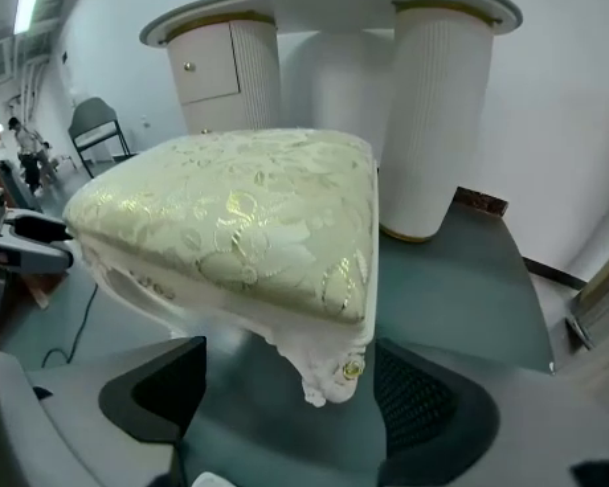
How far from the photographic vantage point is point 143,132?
1442mm

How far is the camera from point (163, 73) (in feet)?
3.212

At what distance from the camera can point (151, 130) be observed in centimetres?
138.6

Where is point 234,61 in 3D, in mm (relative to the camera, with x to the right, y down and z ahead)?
(-203, -552, 456)

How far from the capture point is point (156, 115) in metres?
1.261

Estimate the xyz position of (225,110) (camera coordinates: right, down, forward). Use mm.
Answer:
(-256, -441, 557)

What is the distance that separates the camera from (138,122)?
1.368 meters

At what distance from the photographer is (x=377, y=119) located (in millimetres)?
839

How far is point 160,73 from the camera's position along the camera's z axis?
982 mm

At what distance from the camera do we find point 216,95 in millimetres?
520

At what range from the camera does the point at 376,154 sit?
3.137ft
